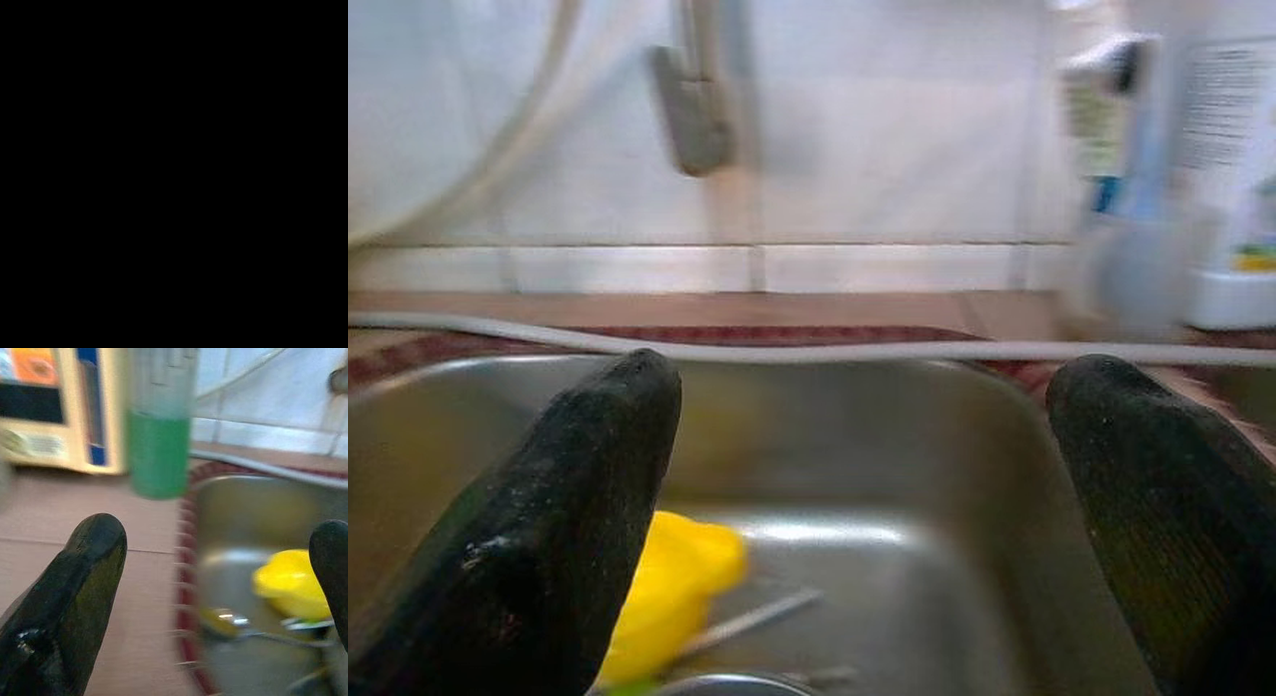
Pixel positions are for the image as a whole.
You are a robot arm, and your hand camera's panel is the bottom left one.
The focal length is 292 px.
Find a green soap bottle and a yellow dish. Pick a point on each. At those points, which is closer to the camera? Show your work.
Green soap bottle: pixel (159, 427), depth ≈ 25.4 cm
Yellow dish: pixel (292, 584), depth ≈ 36.7 cm
Compare the depths: 25.4 < 36.7
Answer: green soap bottle
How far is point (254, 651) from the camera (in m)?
0.336
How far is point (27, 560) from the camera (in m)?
0.207
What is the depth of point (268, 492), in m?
0.403
